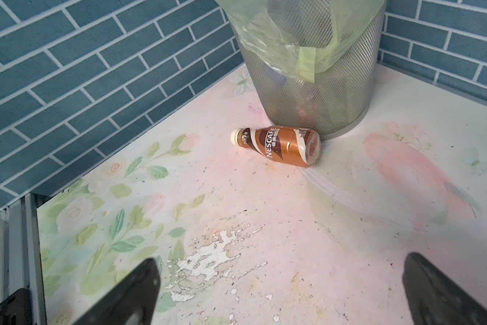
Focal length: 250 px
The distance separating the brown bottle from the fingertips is 295 mm.
